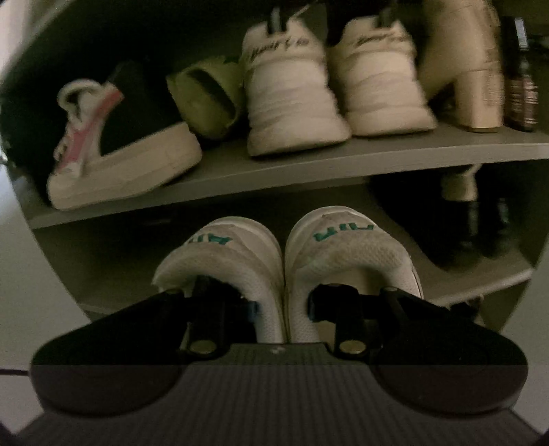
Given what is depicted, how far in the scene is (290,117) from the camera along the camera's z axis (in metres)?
0.183

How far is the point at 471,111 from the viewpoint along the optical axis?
18.0 centimetres

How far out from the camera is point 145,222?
47.5cm

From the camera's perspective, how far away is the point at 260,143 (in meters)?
0.197

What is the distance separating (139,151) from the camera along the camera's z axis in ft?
0.552

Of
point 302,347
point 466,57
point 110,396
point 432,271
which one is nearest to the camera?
point 110,396

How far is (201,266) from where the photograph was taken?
9.4 centimetres

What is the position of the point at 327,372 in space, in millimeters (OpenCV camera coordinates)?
(10, 34, 49)

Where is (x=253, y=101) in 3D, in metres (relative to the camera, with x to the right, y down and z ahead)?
(-0.023, -0.100, 0.200)

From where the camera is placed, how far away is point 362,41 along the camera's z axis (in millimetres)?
182

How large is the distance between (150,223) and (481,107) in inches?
22.29

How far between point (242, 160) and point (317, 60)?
4.29 inches

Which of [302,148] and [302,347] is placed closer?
[302,347]

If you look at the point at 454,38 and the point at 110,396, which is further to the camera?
the point at 454,38

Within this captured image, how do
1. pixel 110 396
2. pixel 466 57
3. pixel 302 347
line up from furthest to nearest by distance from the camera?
pixel 466 57 → pixel 302 347 → pixel 110 396

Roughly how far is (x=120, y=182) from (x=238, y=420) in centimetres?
18.6

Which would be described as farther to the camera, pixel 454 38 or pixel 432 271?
pixel 432 271

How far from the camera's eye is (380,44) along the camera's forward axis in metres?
0.177

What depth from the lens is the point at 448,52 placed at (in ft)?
0.579

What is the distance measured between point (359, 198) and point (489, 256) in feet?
0.857

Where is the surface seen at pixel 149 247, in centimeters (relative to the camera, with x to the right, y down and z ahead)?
(-23.6, 5.1, 41.7)

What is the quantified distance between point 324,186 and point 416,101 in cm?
33.0

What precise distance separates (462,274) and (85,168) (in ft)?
1.391
